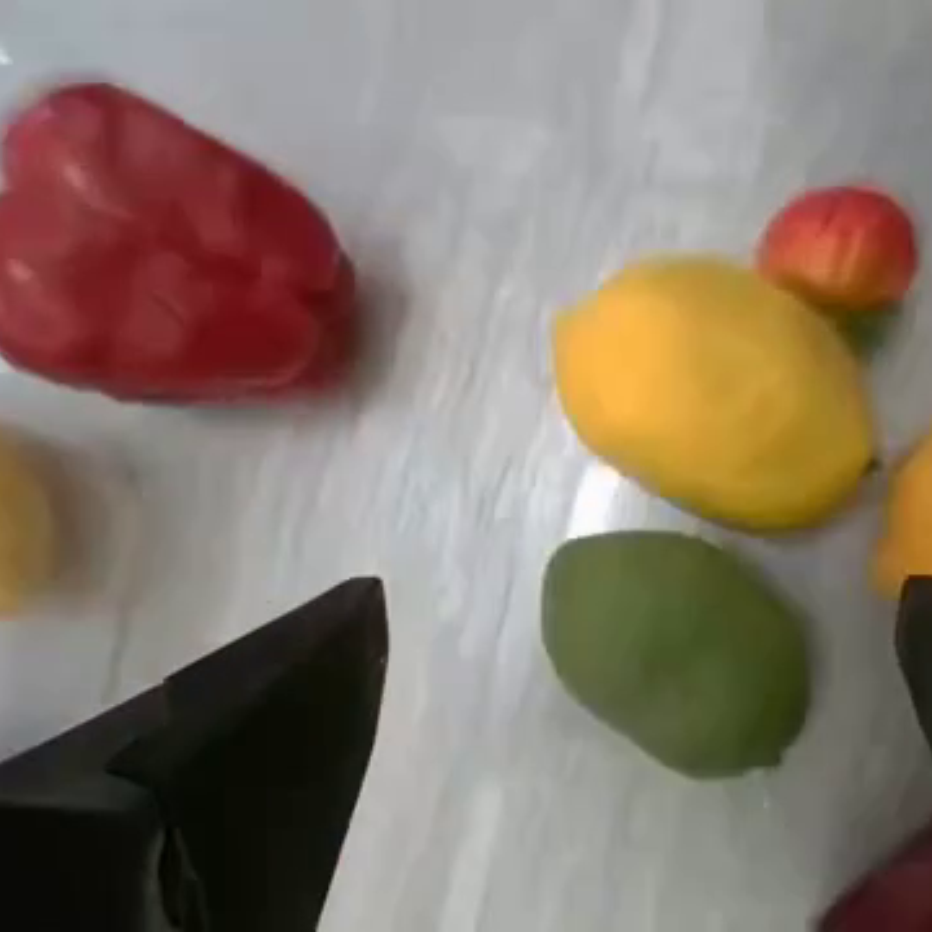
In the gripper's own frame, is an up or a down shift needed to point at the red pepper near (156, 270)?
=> Up.
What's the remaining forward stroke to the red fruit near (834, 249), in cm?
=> About 8.1 centimetres.
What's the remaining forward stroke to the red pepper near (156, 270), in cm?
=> About 8.1 centimetres.
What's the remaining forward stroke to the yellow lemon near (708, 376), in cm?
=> About 5.7 centimetres.
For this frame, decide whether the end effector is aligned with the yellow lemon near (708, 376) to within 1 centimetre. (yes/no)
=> No.
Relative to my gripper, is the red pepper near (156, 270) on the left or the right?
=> Left.
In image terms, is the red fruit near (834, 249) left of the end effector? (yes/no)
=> No.
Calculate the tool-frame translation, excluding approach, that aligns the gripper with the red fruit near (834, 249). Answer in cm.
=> 4.5 centimetres right and 4.0 centimetres up.
